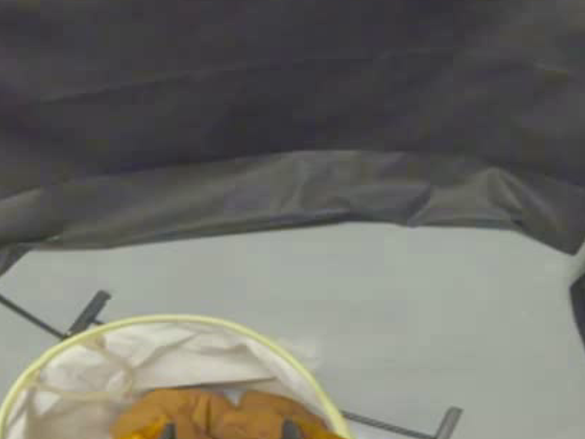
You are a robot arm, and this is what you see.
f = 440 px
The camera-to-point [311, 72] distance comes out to 82.4 centimeters.
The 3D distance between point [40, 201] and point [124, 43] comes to 45.4 centimeters.
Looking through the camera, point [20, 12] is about 49.8 centimeters away.
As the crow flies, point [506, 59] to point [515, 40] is 5.9 centimeters.
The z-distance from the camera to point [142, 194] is 93.9 centimeters.
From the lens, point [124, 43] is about 64.8 centimeters away.
